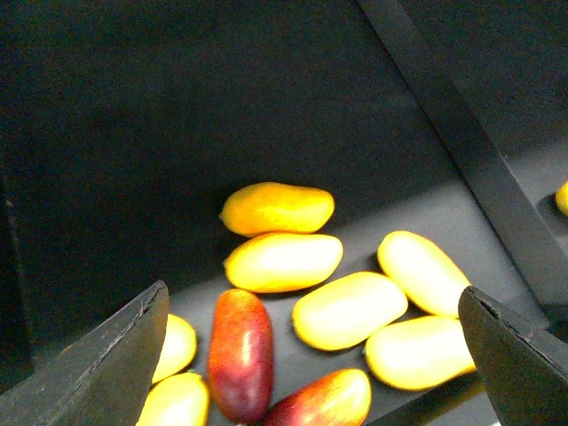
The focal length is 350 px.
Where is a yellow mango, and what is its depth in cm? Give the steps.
Location: (340, 314)
Edges: (298, 335), (397, 286)
Span in the image = sqrt((397 - 298)**2 + (335 - 286)**2) = 110 px
Real span ~ 10.9 cm
Distance from the camera = focal length * real span / span in the image = 350 * 10.9 / 110 = 34.7 cm
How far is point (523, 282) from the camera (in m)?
0.424
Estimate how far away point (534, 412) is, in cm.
7.3
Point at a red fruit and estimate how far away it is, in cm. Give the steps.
Location: (241, 350)
Edges: (209, 356), (272, 356)
Span in the image = 272 - 209 = 63 px
Real span ~ 5.7 cm
Distance from the camera = focal length * real span / span in the image = 350 * 5.7 / 63 = 31.7 cm
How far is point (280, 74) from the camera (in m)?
0.519
